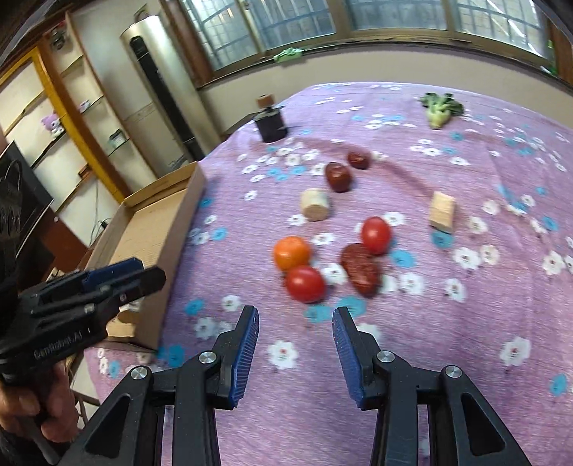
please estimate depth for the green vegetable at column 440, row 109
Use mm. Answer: 314 mm
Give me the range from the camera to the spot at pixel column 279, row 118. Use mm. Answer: 414 mm
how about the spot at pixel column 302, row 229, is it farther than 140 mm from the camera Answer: yep
